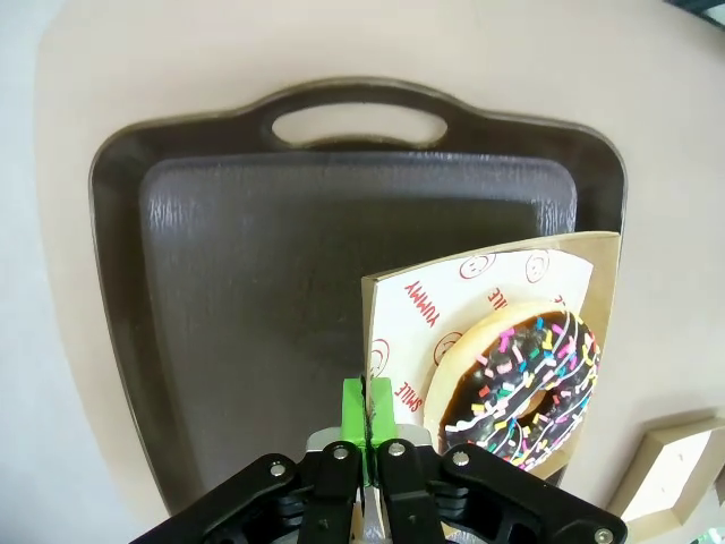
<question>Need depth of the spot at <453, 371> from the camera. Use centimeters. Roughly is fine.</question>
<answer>15 centimeters.</answer>
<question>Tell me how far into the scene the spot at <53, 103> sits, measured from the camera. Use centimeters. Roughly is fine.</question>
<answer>19 centimeters.</answer>
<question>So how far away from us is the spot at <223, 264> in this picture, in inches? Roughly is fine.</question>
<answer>9 inches.</answer>
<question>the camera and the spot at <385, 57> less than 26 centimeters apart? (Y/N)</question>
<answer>Y.</answer>
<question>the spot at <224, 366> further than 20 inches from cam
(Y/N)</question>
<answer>N.</answer>
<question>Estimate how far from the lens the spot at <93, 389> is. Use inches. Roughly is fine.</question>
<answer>10 inches.</answer>
